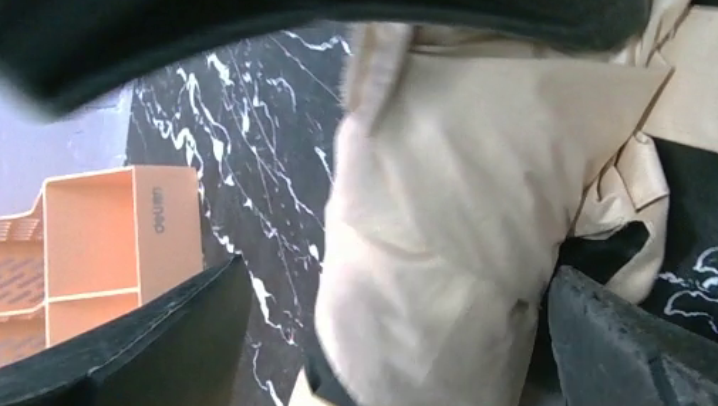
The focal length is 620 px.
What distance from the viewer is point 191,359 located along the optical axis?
0.380ft

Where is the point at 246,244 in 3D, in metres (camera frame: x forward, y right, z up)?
(0.363, -0.064, -0.024)

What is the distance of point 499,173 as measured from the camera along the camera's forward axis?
130 millimetres

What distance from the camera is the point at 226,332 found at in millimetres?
138

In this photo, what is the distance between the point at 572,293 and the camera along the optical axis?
0.131 meters

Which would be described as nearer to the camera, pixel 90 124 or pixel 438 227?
pixel 438 227

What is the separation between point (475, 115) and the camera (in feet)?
0.415

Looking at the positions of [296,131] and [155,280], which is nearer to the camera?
[296,131]

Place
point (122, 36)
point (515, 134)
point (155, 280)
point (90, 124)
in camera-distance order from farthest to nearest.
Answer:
point (90, 124) > point (155, 280) > point (515, 134) > point (122, 36)

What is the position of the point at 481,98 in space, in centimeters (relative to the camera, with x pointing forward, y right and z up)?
(12.6, 2.5, 2.2)

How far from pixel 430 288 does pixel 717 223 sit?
0.065m

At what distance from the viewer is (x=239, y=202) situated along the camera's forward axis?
14.64 inches

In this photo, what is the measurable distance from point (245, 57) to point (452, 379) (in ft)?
0.873

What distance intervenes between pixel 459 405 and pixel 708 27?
10.6 centimetres

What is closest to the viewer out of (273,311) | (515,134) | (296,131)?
(515,134)

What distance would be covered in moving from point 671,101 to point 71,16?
0.123m

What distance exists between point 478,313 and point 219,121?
296 mm

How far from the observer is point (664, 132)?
5.42 inches

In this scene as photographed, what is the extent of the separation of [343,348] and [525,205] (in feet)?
0.184

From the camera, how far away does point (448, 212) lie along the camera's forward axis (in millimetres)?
133

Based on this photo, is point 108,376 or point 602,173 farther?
point 602,173

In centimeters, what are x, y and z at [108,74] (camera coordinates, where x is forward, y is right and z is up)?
(8.1, -3.2, 1.6)

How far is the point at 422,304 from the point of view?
0.463 ft
